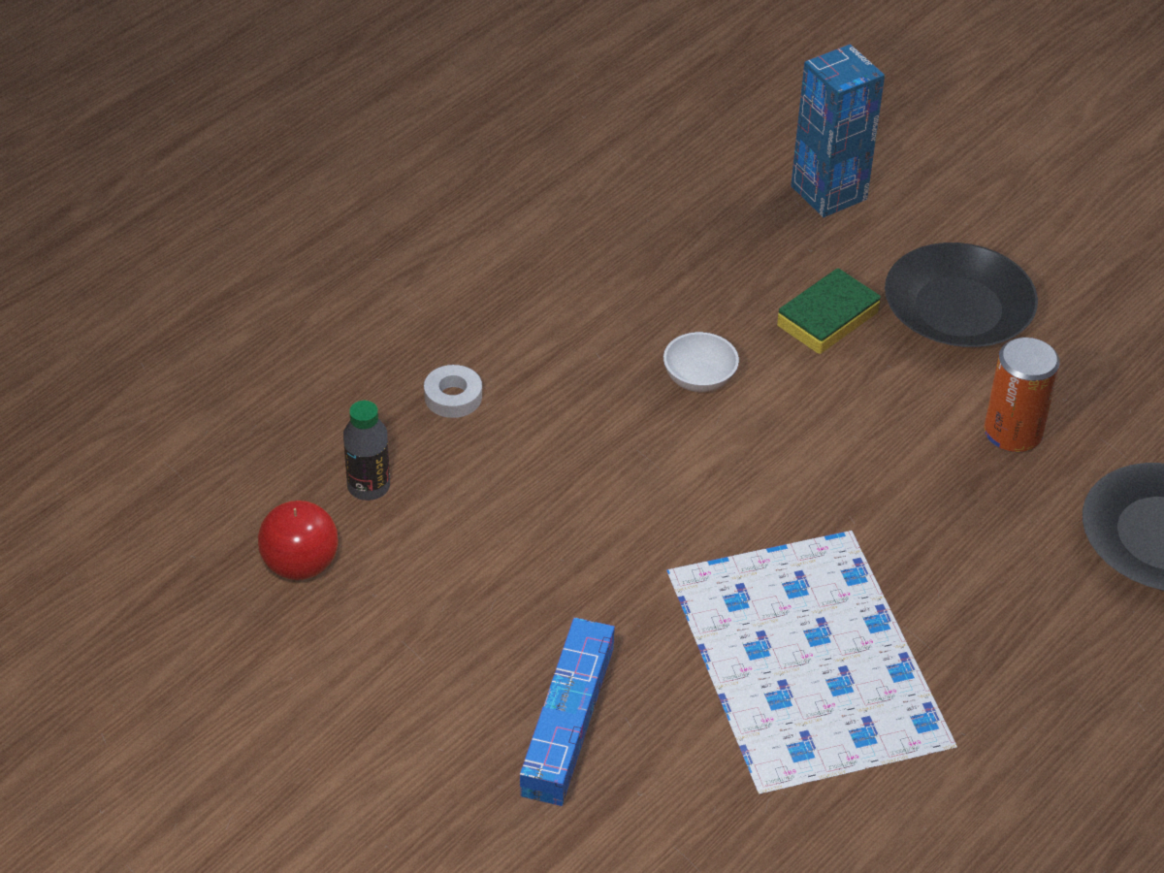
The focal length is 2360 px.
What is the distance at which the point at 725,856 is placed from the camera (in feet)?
7.438

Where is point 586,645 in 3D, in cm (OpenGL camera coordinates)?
(0.4, -21.1, -239.2)

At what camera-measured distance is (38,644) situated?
7.963ft

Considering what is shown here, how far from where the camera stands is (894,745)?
2.361m

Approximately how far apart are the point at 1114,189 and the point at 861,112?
1.212 feet

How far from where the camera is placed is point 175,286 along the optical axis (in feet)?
9.181

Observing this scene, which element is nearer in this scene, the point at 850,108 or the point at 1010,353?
the point at 1010,353

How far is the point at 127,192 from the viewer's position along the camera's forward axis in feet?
9.555

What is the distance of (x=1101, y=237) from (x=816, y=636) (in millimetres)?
741

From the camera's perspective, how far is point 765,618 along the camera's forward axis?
247.0 cm

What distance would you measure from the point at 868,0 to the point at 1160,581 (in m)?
1.058

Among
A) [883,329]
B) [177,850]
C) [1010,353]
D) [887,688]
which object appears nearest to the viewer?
[177,850]

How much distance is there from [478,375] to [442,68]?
1.868 ft

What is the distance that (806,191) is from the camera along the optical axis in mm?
2916

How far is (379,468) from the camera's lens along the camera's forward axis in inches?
100.13

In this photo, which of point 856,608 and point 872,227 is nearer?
point 856,608

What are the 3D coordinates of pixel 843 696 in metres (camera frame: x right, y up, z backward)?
(0.265, -0.264, -2.401)
